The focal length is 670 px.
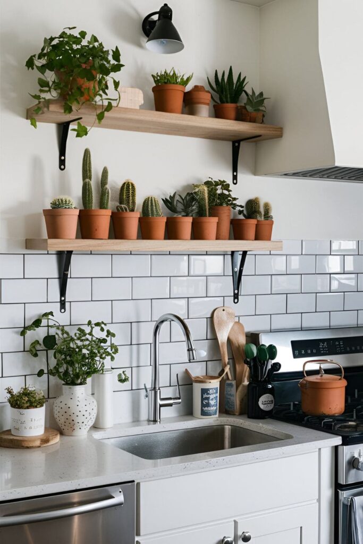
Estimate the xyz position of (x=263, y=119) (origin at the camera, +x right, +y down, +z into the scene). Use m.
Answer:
(0.34, -0.63, 2.78)

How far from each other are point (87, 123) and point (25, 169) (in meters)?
0.28

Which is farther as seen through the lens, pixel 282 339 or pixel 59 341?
pixel 282 339

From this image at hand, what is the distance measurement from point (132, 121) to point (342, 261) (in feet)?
4.23

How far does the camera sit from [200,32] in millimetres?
2715

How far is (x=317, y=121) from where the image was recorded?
8.31 ft

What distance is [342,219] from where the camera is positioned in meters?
3.12

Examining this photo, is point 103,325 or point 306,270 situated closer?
point 103,325

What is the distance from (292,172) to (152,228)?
686 mm

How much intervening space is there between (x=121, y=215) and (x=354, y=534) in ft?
4.50

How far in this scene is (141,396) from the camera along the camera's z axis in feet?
8.54

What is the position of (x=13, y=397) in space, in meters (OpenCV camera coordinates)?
(-0.56, 0.42, 2.21)

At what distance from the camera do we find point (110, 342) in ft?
8.29

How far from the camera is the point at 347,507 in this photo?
7.59ft

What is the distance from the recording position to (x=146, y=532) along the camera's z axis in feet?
6.46

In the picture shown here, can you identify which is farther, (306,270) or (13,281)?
(306,270)

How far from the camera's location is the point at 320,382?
8.43 feet

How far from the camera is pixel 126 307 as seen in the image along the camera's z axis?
2.56m

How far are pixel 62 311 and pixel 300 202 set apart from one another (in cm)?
120

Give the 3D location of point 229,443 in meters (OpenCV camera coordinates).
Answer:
(0.19, 0.67, 2.62)

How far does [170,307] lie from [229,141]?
74 cm
